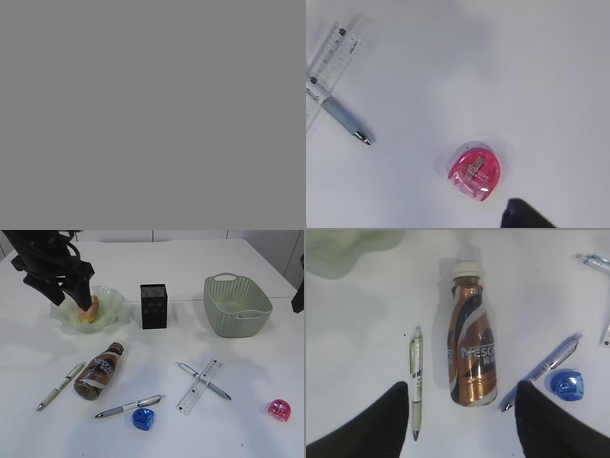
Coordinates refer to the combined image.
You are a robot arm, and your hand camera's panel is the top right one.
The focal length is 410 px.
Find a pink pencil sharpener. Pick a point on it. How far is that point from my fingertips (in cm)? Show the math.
Where the fingertips would meet: at (399, 212), depth ≈ 12.1 cm
Pink pencil sharpener: at (474, 171), depth ≈ 33.7 cm
Forward = object depth − fingertip depth = 33.7 − 12.1 = 21.6 cm
Right of the fingertips ≈ 5.9 cm
Down from the fingertips ≈ 1.2 cm
Total distance = √(forward² + right² + down²) = √(21.6² + 5.9² + 1.2²) = 22.4 cm
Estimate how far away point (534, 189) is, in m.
0.344
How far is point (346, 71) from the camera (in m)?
0.368
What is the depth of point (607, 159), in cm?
33.3
